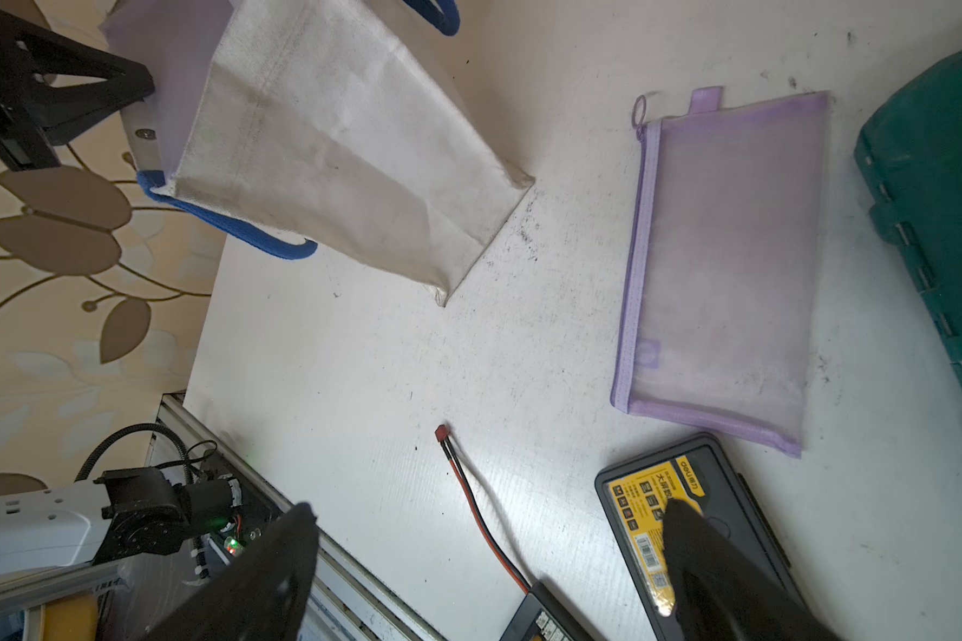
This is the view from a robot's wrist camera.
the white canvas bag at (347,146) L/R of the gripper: left
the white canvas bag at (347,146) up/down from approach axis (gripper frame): 75 mm up
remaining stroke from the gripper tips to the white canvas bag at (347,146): 217 mm
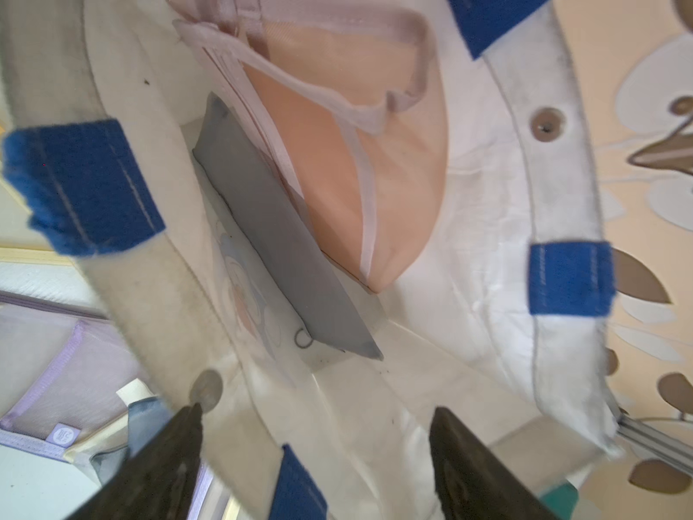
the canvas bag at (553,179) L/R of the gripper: right
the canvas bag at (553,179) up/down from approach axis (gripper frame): 54 mm up
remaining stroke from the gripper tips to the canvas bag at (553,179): 92 mm
